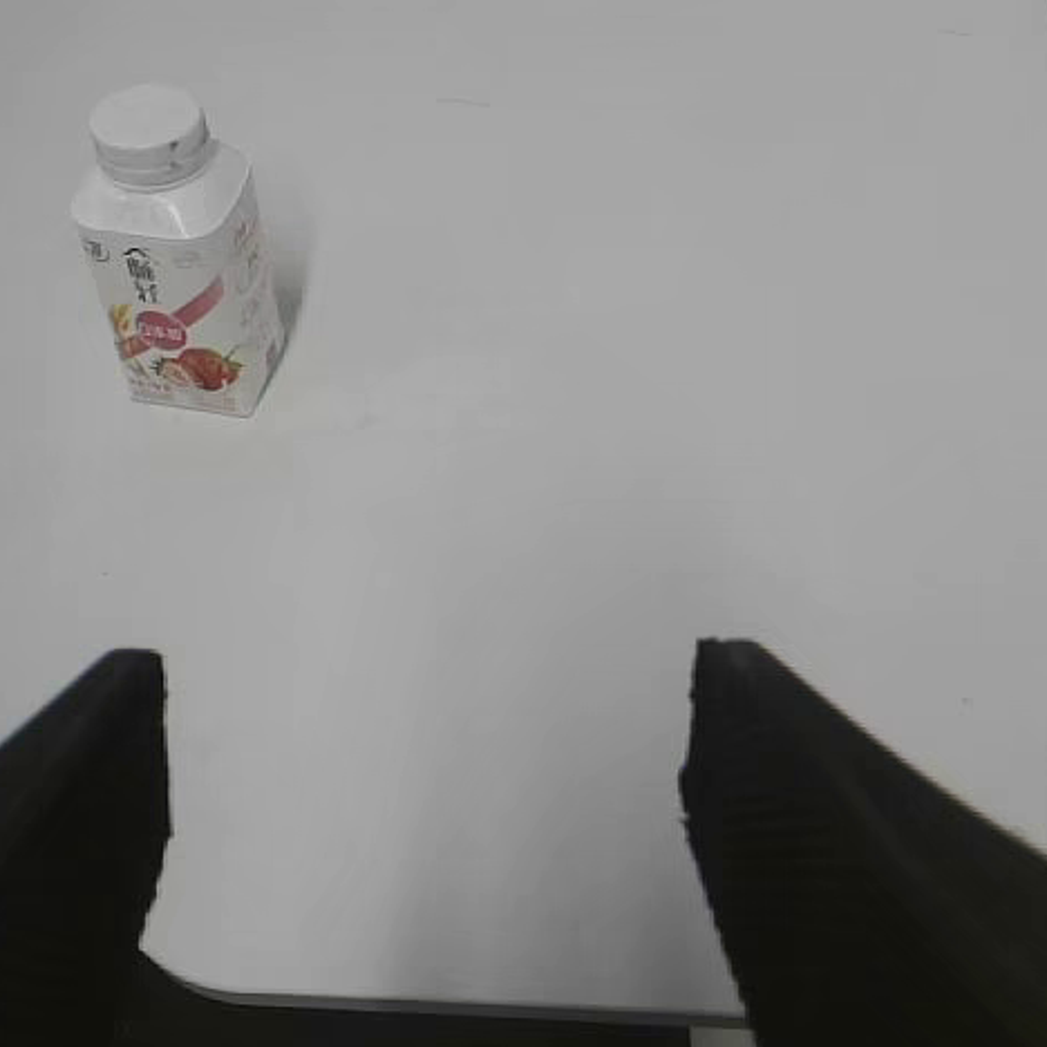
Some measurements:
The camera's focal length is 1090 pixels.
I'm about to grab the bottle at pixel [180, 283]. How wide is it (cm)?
6cm

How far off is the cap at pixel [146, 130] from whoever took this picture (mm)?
367mm

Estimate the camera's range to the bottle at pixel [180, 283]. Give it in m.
0.40m

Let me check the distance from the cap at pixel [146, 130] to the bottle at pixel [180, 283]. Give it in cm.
5cm

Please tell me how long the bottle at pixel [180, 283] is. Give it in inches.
5in

